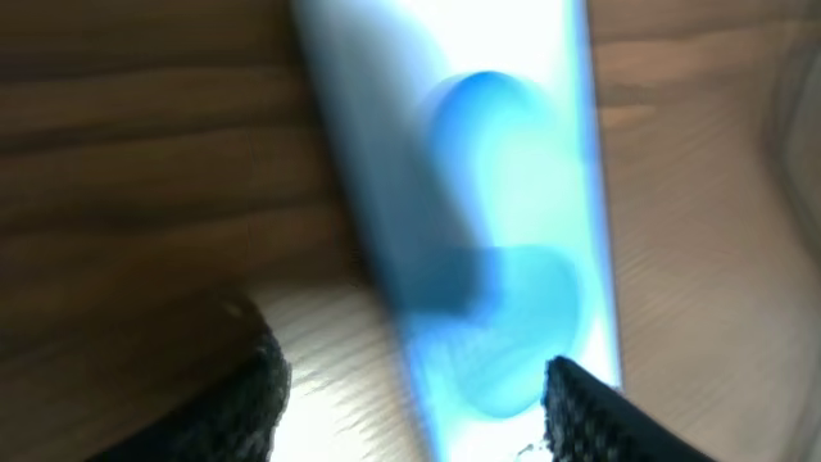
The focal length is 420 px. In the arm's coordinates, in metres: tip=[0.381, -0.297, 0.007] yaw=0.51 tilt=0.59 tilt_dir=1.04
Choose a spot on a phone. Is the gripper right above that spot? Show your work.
Phone: at (454, 77)
Spot straight below the gripper: (376, 347)
Offset right in the picture ≈ 0.019 m
Offset up in the picture ≈ 0.069 m
Picture right, in the arm's axes = (cos(yaw), sin(yaw)) = (cos(0.51), sin(0.51)) = (0.873, 0.488)
Picture up, in the arm's axes = (-sin(yaw), cos(yaw)) = (-0.488, 0.873)
Move = offset right · picture right + offset up · picture up = 0.019 · (0.873, 0.488) + 0.069 · (-0.488, 0.873) = (-0.017, 0.070) m
New position = tip + move = (0.381, -0.297) + (-0.017, 0.070) = (0.364, -0.227) m
Distance to move = √((-0.017)² + 0.070²) = 0.072 m
Lined up (within 0.02 m)? 0.072 ≥ 0.02, so no
